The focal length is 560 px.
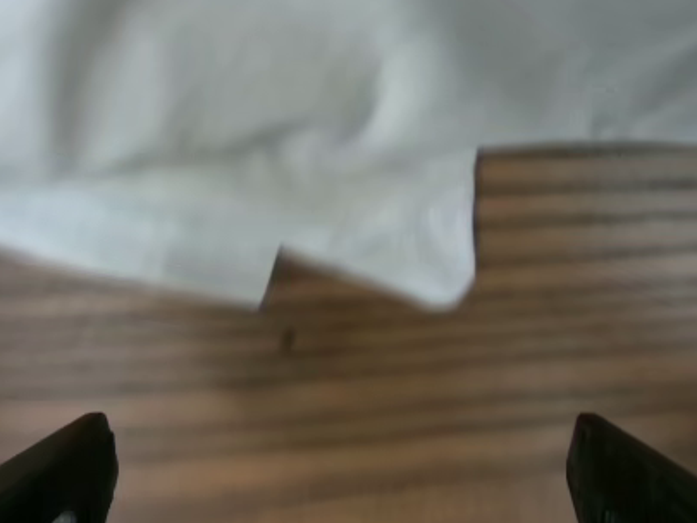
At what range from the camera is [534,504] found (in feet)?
0.561

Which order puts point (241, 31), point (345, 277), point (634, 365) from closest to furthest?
point (241, 31) → point (345, 277) → point (634, 365)

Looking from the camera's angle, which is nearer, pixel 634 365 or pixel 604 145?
pixel 604 145

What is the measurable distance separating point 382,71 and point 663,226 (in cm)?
7.5

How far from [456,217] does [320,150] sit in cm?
3.2

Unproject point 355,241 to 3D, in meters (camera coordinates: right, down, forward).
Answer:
(0.001, -0.004, 0.116)

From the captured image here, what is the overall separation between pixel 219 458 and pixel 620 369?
4.19 inches

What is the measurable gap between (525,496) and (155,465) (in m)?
0.107

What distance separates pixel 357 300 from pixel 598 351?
6.6cm

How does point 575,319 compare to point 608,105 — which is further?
point 575,319

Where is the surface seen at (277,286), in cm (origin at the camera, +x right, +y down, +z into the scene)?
(-1.5, 0.5, 11.9)

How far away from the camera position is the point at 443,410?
0.145 meters

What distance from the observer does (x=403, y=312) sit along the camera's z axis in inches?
5.02

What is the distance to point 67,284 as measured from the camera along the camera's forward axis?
112 mm

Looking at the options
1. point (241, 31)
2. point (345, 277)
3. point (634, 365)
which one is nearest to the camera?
point (241, 31)

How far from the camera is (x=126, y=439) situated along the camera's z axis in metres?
0.134

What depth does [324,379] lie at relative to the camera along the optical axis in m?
0.134

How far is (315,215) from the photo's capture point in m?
0.112

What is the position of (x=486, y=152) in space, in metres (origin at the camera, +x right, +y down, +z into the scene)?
(0.027, -0.022, 0.111)

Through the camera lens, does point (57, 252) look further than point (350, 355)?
No

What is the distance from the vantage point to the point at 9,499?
0.221 feet

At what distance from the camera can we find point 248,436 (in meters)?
0.139
